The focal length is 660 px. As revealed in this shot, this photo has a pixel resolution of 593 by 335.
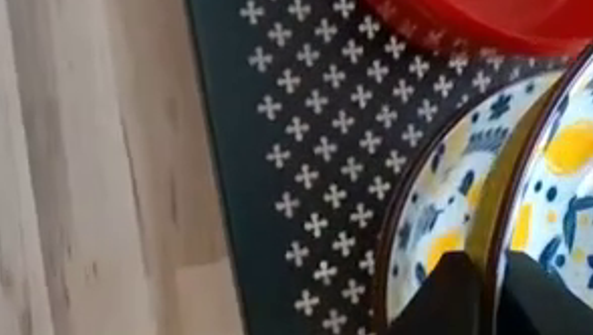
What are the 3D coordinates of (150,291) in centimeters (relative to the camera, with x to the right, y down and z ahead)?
(-7.2, 6.3, 35.2)

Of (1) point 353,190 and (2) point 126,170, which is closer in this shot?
(1) point 353,190

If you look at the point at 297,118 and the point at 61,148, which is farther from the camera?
the point at 61,148

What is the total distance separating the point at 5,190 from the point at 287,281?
18.7cm

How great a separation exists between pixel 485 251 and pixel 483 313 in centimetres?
1.3

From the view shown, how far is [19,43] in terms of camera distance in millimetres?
355

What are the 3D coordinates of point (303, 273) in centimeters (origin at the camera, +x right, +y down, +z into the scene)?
(0.3, 3.5, 21.9)

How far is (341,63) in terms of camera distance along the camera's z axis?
0.233m

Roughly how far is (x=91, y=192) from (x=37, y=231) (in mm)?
30

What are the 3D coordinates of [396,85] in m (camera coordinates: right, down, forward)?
(0.037, -0.030, 0.237)

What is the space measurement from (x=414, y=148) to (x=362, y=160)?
21 millimetres

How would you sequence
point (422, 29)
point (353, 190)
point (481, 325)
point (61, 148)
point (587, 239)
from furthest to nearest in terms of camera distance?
1. point (61, 148)
2. point (353, 190)
3. point (422, 29)
4. point (587, 239)
5. point (481, 325)

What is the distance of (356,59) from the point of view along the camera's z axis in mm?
235

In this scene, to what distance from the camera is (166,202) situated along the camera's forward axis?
0.359 m

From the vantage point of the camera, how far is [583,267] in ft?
0.462

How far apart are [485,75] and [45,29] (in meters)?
0.229

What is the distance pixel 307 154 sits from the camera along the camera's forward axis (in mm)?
225

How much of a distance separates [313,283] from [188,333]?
15.3cm

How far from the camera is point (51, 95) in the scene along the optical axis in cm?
35.5

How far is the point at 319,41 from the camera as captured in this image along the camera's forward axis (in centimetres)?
23.3

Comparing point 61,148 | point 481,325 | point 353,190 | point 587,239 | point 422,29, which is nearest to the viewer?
point 481,325

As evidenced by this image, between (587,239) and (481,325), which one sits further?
(587,239)

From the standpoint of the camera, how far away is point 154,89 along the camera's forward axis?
14.37 inches
